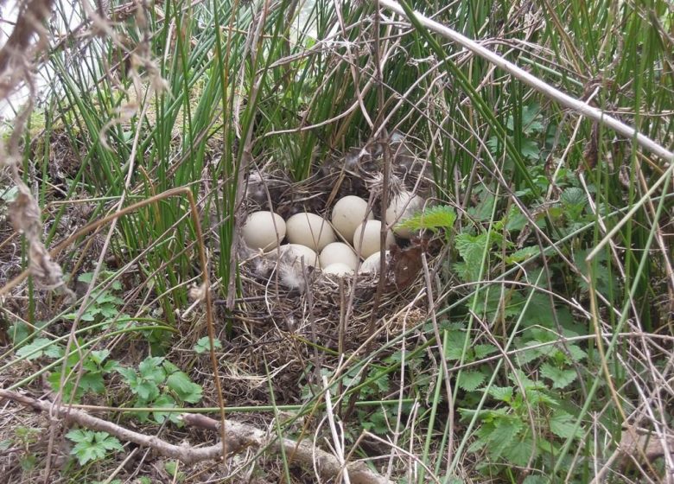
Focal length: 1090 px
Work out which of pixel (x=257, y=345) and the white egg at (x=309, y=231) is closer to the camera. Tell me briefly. Between pixel (x=257, y=345) and the white egg at (x=309, y=231), the lens is nearest to pixel (x=257, y=345).
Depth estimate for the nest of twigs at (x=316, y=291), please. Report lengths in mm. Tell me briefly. The nest of twigs at (x=316, y=291) is at a depth of 1234 mm.
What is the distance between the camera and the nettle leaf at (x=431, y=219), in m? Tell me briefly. From the viewpoint of this photo, the nettle leaf at (x=431, y=219) is 1.084 m away.
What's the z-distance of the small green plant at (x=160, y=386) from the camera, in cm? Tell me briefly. From the lens, the small green plant at (x=160, y=386) is about 108.9 cm away.
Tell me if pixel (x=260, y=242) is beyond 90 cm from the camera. Yes
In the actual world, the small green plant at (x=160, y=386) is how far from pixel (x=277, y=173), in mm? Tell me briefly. Between the small green plant at (x=160, y=386) and pixel (x=277, y=173), the distance is 414 mm.
